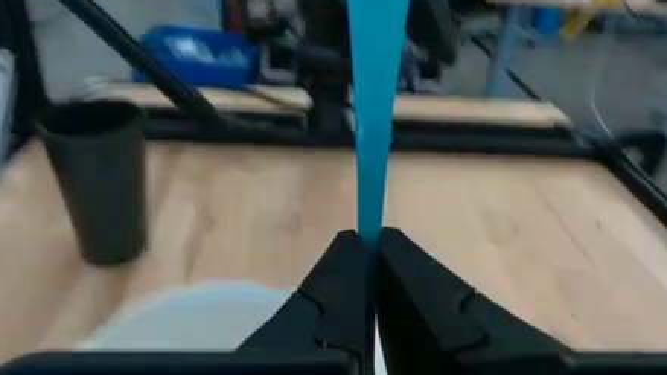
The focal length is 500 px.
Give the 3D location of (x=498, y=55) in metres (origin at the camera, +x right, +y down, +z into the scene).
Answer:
(0.838, -0.671, 2.501)

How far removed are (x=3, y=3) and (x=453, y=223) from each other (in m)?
0.522

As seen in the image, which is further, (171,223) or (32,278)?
(171,223)

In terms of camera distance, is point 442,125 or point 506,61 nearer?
point 442,125

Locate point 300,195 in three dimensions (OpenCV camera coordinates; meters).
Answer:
(-0.036, 0.009, 0.528)

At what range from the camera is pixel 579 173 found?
620 millimetres

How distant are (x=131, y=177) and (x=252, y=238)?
12.9 cm

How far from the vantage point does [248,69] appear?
2243 mm

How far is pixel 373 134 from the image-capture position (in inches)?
3.51

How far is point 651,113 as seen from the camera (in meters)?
2.894

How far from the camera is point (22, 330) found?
35.2cm

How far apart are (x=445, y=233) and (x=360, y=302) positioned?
0.436 m

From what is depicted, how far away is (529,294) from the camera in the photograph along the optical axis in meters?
0.432

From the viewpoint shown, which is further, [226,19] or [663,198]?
[226,19]

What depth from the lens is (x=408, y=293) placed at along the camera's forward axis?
2.98 inches

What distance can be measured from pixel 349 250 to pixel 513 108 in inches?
27.84

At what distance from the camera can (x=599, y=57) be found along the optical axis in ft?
12.304

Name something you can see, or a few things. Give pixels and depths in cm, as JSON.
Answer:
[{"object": "blue utensil", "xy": [372, 55], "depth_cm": 8.5}]
